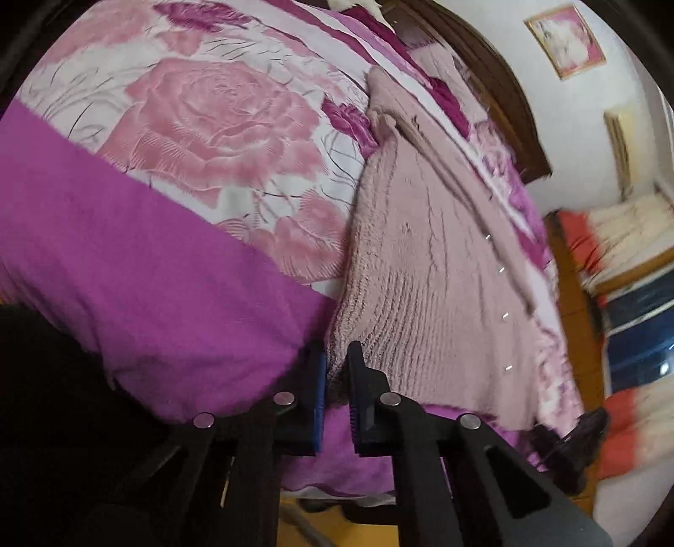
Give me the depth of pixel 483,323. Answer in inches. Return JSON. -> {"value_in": 8.2}
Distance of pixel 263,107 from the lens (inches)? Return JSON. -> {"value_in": 5.0}
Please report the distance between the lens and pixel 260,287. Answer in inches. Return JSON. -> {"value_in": 4.0}
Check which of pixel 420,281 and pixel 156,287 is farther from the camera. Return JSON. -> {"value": "pixel 420,281"}
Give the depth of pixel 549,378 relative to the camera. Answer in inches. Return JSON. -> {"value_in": 17.5}
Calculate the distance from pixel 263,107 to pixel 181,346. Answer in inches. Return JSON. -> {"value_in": 5.5}
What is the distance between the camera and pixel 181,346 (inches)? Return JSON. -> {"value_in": 3.1}
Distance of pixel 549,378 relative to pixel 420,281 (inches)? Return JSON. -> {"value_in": 23.5}
